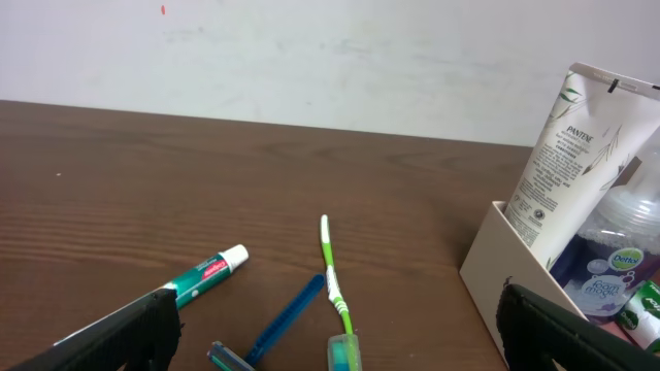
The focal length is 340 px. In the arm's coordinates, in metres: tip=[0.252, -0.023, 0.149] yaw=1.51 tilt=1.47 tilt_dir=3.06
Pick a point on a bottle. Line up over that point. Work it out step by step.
Bottle: at (608, 262)
Going straight down, the gripper lands: below the picture
Offset right in the picture ≈ 0.237 m
Offset up in the picture ≈ 0.131 m
Picture right, in the arm's axes = (cos(yaw), sin(yaw)) = (cos(1.51), sin(1.51)) = (0.061, 0.998)
Picture up, in the arm's axes = (-sin(yaw), cos(yaw)) = (-0.998, 0.061)
Move = offset right · picture right + offset up · picture up = 0.237 · (0.061, 0.998) + 0.131 · (-0.998, 0.061) = (-0.116, 0.245) m
Target = tip + move = (0.252, -0.023) + (-0.116, 0.245) = (0.136, 0.222) m
Distance to move = √((-0.116)² + 0.245²) = 0.271 m
Lined up already (within 0.02 m)? 0.271 ≥ 0.02, so no
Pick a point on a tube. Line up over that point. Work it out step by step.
Tube: at (603, 119)
Going straight down, the gripper lands: below the picture
Offset right in the picture ≈ 0.176 m
Offset up in the picture ≈ 0.144 m
Picture right, in the arm's axes = (cos(yaw), sin(yaw)) = (cos(1.51), sin(1.51)) = (0.061, 0.998)
Picture up, in the arm's axes = (-sin(yaw), cos(yaw)) = (-0.998, 0.061)
Move = offset right · picture right + offset up · picture up = 0.176 · (0.061, 0.998) + 0.144 · (-0.998, 0.061) = (-0.133, 0.184) m
Target = tip + move = (0.252, -0.023) + (-0.133, 0.184) = (0.119, 0.161) m
Distance to move = √((-0.133)² + 0.184²) = 0.227 m
Lined up already (within 0.02 m)? 0.227 ≥ 0.02, so no
